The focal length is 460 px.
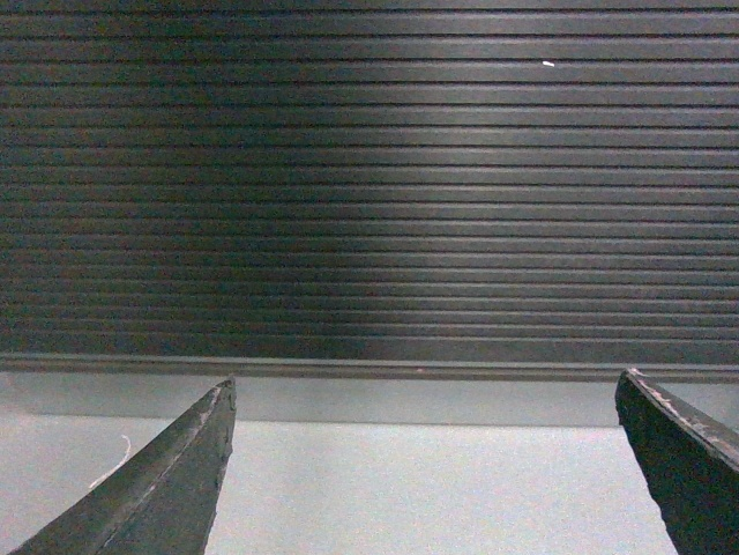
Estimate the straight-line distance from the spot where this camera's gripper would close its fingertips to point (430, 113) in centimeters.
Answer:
46.0

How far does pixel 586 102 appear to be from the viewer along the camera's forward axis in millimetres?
501

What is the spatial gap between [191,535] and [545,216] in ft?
1.803

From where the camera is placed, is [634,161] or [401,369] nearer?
[634,161]

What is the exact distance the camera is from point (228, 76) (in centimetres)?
49.5

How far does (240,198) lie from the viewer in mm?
556

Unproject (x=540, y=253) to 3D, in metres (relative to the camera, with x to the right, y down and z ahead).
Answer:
(0.206, -0.042, 0.589)

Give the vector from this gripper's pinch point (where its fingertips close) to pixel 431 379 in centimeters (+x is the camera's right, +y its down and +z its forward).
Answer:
(6.8, 11.4, 58.4)

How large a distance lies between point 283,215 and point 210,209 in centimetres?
9.0

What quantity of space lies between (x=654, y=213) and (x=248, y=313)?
1.757ft

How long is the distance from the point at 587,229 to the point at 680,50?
20.4cm

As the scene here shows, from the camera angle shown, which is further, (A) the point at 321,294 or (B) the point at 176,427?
(A) the point at 321,294

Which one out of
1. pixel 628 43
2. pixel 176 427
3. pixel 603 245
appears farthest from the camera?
pixel 603 245

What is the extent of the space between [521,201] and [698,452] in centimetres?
51.1

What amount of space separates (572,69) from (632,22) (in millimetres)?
68

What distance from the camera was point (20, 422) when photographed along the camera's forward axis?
71.3 centimetres

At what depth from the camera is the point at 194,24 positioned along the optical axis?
0.474 metres

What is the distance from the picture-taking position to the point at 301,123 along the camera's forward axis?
20.25 inches

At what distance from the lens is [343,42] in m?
0.477

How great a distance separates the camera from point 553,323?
63.9 cm

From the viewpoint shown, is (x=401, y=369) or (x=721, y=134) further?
(x=401, y=369)

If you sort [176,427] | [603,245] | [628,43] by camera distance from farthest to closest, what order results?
[603,245] → [628,43] → [176,427]

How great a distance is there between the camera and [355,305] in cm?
63.1

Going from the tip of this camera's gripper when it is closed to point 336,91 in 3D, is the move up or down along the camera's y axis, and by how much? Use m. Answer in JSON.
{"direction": "up", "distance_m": 0.233}

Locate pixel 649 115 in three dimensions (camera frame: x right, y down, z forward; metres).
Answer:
(0.296, -0.189, 0.506)

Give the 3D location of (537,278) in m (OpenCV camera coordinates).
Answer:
(0.206, -0.012, 0.604)

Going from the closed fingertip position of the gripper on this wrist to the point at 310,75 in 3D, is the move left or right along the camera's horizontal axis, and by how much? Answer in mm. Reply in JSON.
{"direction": "left", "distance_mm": 82}
